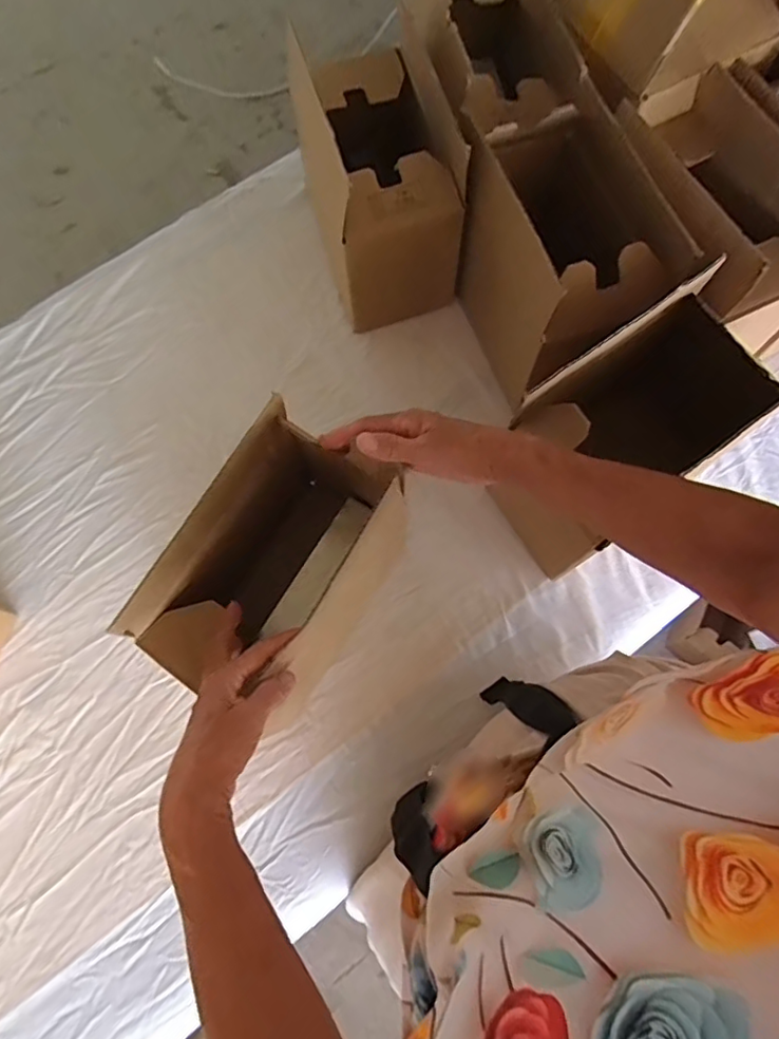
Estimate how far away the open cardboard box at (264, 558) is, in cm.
55.0
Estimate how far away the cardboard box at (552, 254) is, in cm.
62.9
